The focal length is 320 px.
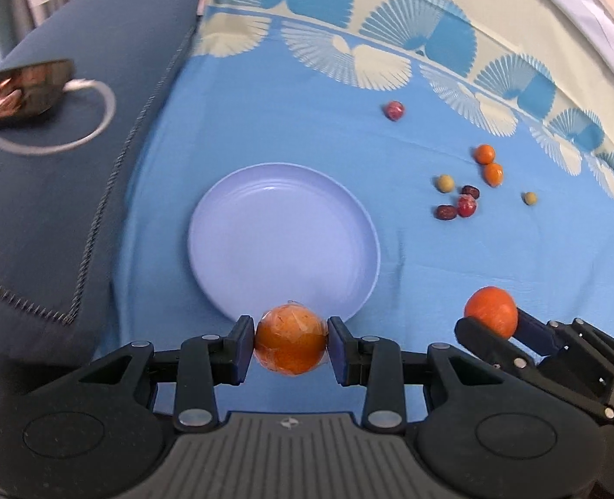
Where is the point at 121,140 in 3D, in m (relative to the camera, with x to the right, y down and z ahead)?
(-0.196, -0.116, 0.287)

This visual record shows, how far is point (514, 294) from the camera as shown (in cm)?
39.5

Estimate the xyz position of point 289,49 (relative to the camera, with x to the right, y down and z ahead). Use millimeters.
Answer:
(-28, -364, 506)

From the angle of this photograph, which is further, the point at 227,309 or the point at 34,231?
the point at 227,309

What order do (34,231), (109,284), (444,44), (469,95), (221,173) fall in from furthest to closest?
(469,95), (444,44), (221,173), (109,284), (34,231)

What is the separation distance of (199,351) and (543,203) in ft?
2.17

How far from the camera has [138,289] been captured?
10.88 inches

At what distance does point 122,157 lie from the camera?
0.29 meters

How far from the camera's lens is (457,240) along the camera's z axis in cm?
40.8

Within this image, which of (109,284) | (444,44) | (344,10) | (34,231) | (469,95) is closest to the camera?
(34,231)

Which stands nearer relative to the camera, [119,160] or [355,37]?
[119,160]

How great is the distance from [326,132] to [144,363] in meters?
0.41

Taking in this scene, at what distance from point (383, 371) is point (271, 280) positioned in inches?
9.56

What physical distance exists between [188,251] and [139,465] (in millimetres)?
284

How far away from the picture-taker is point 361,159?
0.43m

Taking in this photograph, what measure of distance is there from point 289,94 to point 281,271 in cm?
29.1

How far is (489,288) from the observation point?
6.78 inches

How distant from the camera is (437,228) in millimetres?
408

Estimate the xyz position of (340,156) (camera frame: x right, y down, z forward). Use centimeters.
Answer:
(4.6, -12.6, 42.3)

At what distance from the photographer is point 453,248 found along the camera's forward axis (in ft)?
1.31

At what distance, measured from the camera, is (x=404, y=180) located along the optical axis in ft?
1.41

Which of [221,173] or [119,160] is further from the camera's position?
[221,173]

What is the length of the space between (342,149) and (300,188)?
4.29 inches
